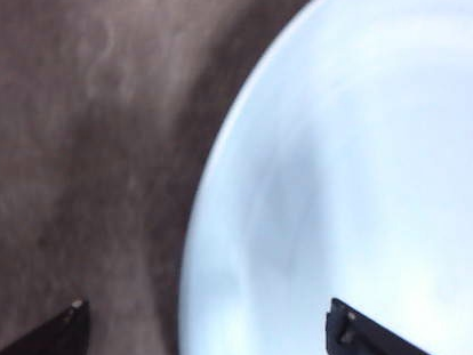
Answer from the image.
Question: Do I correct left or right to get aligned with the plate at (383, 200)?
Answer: Right

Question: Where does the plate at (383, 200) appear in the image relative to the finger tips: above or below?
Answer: Above

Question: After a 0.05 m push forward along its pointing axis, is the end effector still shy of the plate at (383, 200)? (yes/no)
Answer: No

